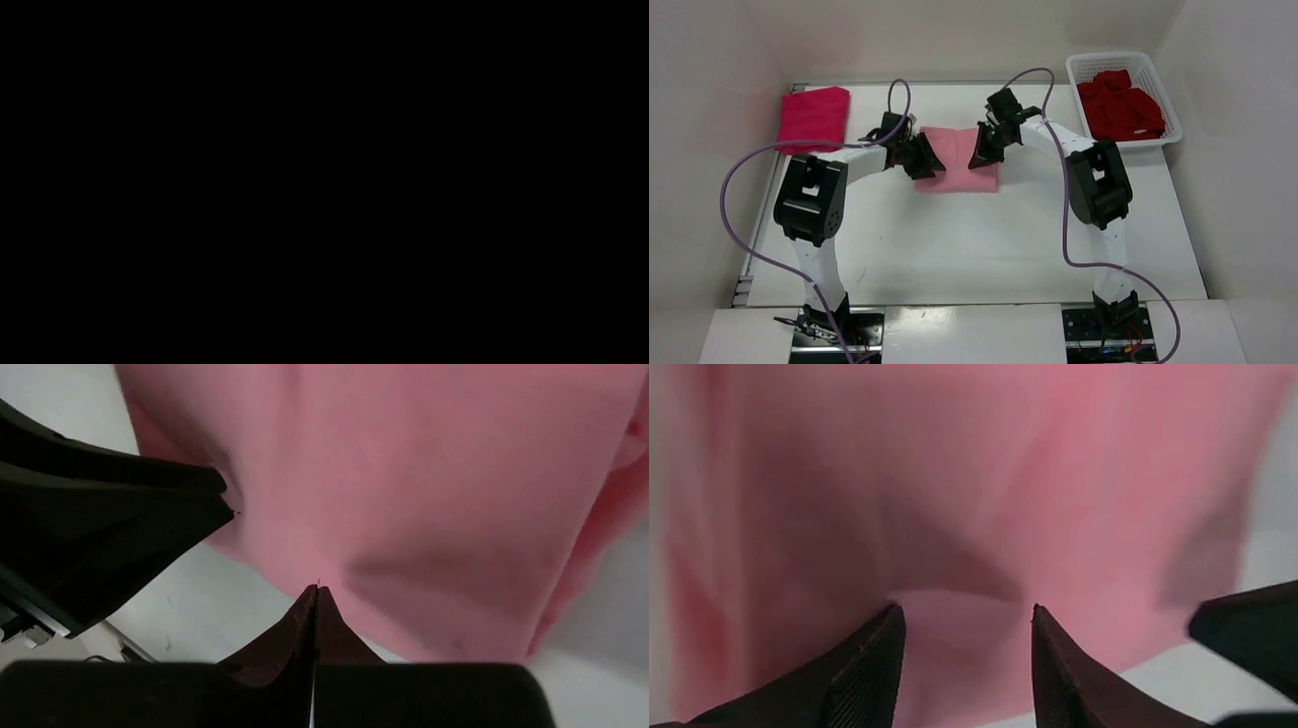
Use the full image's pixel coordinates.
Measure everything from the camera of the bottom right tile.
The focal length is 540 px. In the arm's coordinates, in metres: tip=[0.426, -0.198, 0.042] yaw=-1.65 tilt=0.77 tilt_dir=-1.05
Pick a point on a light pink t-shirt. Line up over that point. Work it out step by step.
Light pink t-shirt: pixel (1000, 400)
Going straight down, the gripper lands at: (934, 594)
Offset right in the image: about 0.023 m
Offset up in the image: about 0.054 m
Image right, in the arm's axes = (cos(yaw), sin(yaw)) = (cos(-1.65), sin(-1.65)) = (-0.079, -0.997)
Image up, in the arm's axes = (-sin(yaw), cos(yaw)) = (0.997, -0.079)
Move = offset right * image right + offset up * image up = 0.023 * (-0.079, -0.997) + 0.054 * (0.997, -0.079) = (0.052, -0.027) m
Goal = tip + move = (0.426, -0.198) + (0.052, -0.027) = (0.478, -0.225) m
Distance to move = sqrt(0.052^2 + (-0.027)^2) = 0.059 m
Lined up before the move (within 0.02 m)? 0.059 >= 0.02, so no
